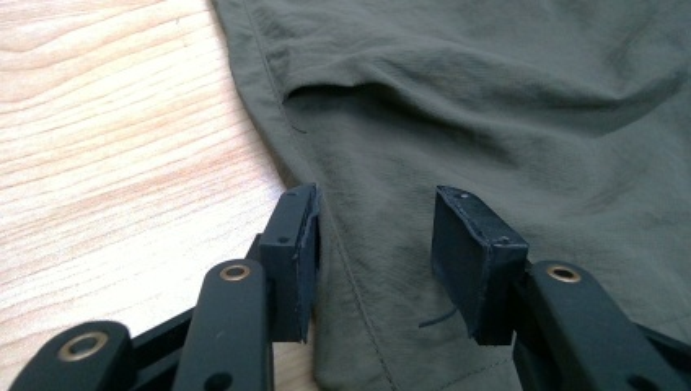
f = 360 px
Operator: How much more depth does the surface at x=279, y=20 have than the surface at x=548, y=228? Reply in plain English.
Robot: Roughly 3.9 cm.
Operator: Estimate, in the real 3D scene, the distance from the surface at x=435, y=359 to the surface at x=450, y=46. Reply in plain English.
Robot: roughly 10.6 cm
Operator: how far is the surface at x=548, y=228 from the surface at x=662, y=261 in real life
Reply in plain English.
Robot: I get 3.4 cm.
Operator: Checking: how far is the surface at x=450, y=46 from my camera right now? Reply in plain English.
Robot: That's 12.9 cm.
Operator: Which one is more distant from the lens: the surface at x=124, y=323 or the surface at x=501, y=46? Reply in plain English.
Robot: The surface at x=501, y=46 is further.
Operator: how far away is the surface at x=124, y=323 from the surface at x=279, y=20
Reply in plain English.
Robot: I get 12.0 cm.
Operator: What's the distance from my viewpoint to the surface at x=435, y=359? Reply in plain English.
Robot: It's about 8.4 cm away.
